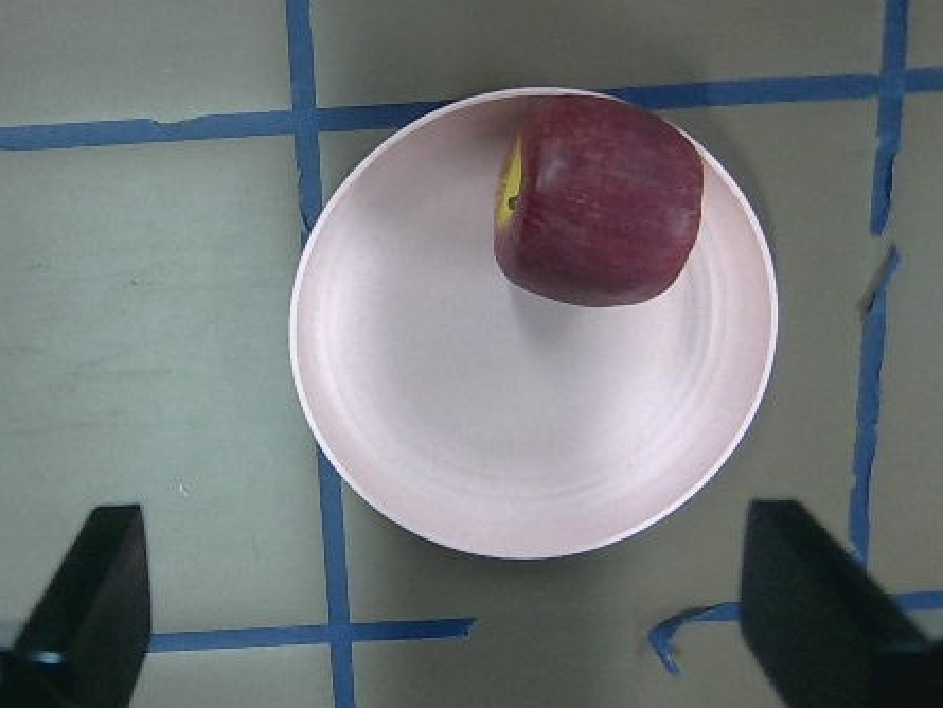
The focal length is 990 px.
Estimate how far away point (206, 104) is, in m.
0.408
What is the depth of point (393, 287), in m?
0.420
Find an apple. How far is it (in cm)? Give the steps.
Position in the image: (600, 179)
Endpoints: (583, 303), (616, 100)
Size in the image = sqrt((616 - 583)^2 + (303 - 100)^2) = 206 px
Physical size: about 7.3 cm
Depth = focal length * physical size / size in the image = 990 * 7.3 / 206 = 35.1 cm
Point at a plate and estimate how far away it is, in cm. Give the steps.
Position in the image: (511, 422)
Endpoints: (291, 323), (776, 323)
Size in the image = 776 - 291 = 485 px
Physical size: about 19.7 cm
Depth = focal length * physical size / size in the image = 990 * 19.7 / 485 = 40.2 cm
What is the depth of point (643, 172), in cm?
33.8
